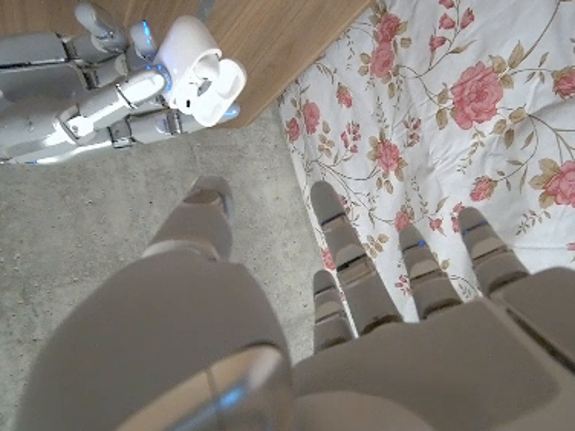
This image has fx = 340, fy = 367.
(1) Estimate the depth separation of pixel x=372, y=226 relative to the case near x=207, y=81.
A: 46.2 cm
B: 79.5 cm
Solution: A
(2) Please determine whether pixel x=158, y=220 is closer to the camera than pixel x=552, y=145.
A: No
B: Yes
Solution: A
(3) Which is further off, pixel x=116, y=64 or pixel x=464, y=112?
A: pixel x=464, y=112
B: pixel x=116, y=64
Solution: A
